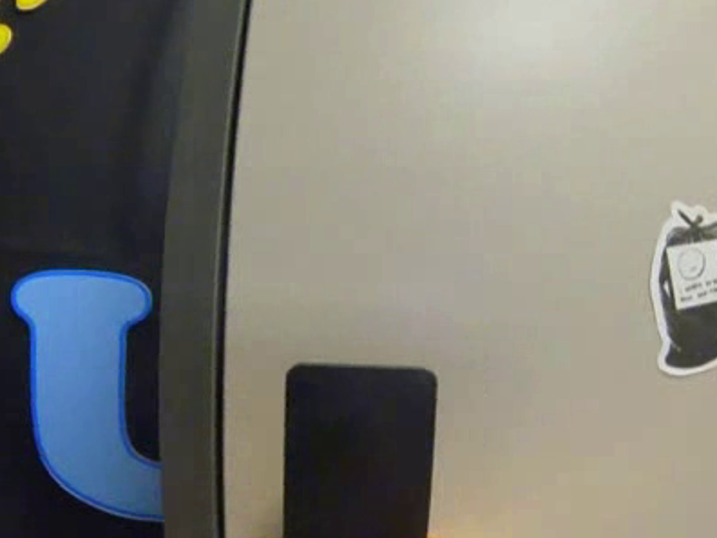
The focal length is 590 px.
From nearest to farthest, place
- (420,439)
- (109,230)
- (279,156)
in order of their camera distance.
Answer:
(420,439) < (279,156) < (109,230)

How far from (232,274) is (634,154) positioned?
0.114 meters

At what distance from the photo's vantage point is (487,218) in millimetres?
147

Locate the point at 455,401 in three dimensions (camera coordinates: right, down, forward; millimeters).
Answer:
(24, 37, 142)

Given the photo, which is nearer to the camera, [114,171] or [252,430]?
[252,430]

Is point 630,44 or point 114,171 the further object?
point 114,171

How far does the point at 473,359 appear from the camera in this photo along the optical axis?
14.3 cm

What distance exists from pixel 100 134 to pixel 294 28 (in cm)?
55.8

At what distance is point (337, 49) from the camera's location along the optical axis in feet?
0.492

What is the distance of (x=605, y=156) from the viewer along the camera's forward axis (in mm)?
150

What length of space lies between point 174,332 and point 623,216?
122 millimetres

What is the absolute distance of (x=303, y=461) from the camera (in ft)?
0.348

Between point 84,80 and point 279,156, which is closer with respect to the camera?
point 279,156

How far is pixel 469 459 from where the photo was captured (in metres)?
0.141

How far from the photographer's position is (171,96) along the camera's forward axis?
643 mm

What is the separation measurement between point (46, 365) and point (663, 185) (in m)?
0.591

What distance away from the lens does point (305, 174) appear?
14.6 centimetres

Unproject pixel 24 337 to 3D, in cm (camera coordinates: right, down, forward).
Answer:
(-36.9, 8.4, 58.0)

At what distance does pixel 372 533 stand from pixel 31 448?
0.609 meters

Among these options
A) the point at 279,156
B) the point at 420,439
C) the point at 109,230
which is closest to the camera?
the point at 420,439

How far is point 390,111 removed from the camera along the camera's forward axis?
0.149 metres

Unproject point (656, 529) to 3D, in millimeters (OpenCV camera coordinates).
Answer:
(86, 85, 140)

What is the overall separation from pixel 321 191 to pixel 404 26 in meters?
0.059
